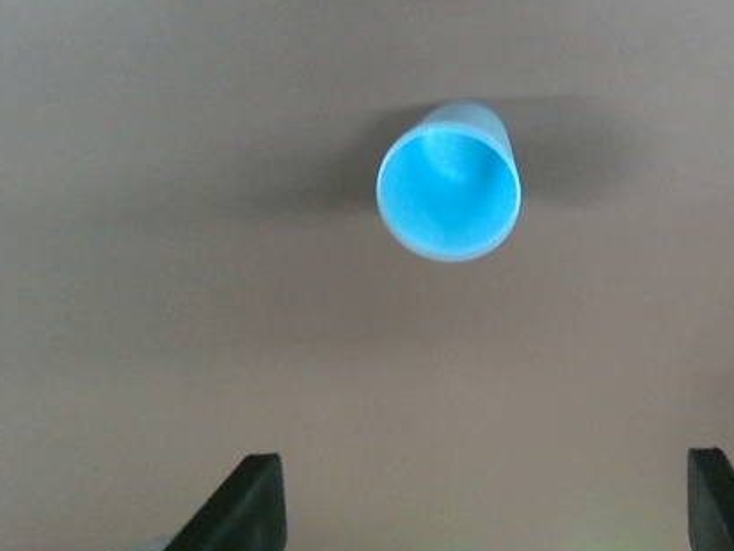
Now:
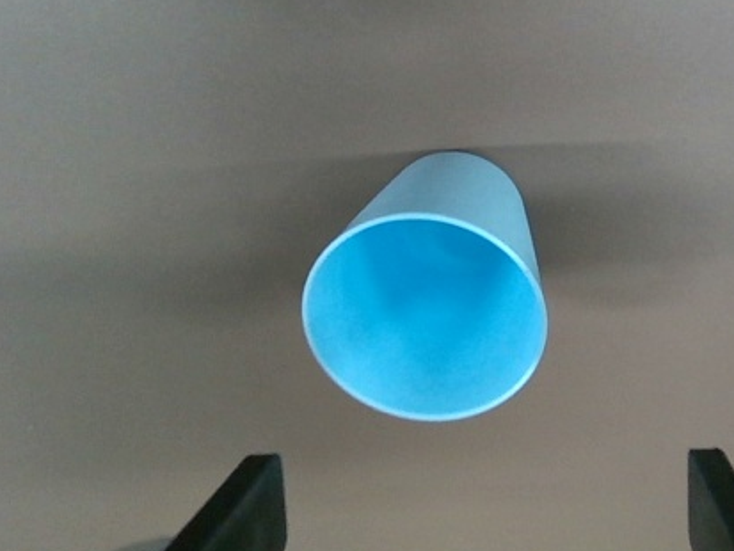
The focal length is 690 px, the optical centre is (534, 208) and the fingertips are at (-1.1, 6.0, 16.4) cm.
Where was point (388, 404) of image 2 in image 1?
[424, 251]
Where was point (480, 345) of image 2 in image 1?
[480, 220]
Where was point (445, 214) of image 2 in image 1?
[462, 127]
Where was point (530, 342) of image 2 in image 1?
[512, 216]
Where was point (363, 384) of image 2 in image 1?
[409, 240]
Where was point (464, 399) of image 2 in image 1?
[469, 249]
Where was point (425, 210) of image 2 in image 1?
[450, 125]
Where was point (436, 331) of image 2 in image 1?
[451, 217]
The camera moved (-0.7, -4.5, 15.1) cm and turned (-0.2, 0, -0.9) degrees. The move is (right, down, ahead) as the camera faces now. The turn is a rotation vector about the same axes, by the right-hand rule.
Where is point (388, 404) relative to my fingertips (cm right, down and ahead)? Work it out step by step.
In image 1: (424, 251)
Lens distortion: small
With the camera's turn undone = (424, 251) rotated by (0.2, 0, 0.9) degrees = (423, 247)
Shift in y = 247 - 404 = -157 px
Pixels from centre = 247 - 208 = 39 px
Depth = (focal length * move down - pixels from centre * move ahead) / shift = (690 * (-4.5) - 39 * 15.1) / (-157) = (-3105 - 588.9) / (-157) = -3693.9 / (-157) = 23.5 cm
Right of the camera = (x - centre x) * depth / focal length = (388 - 534) * 23.5 / 690 = -5.0 cm
Down from the camera = (y - centre y) * depth / focal length = (404 - 208) * 23.5 / 690 = 6.7 cm
Offset = (right, down, depth) - fingertips = (-5.0, 6.7, 23.5) - (-1.1, 6.0, 16.4) = (-3.9, 0.7, 7.1) cm
Would the fingertips close on that exact spot? no
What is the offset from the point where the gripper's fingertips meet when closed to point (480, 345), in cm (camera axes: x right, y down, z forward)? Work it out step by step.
In image 1: (480, 220)
Lens distortion: small
With the camera's turn undone = (480, 220) rotated by (0.2, 0, 0.9) degrees = (480, 217)
Shift in y = 217 - 345 = -128 px
Pixels from centre = 217 - 208 = 9 px
Depth = (focal length * move down - pixels from centre * move ahead) / shift = (690 * (-4.5) - 9 * 15.1) / (-128) = (-3105 - 135.9) / (-128) = -3240.9 / (-128) = 25.3 cm
Right of the camera = (x - centre x) * depth / focal length = (480 - 534) * 25.3 / 690 = -2.0 cm
Down from the camera = (y - centre y) * depth / focal length = (345 - 208) * 25.3 / 690 = 5.0 cm
Offset = (right, down, depth) - fingertips = (-2.0, 5.0, 25.3) - (-1.1, 6.0, 16.4) = (-0.9, -1.0, 8.9) cm
Would the fingertips close on that exact spot? no
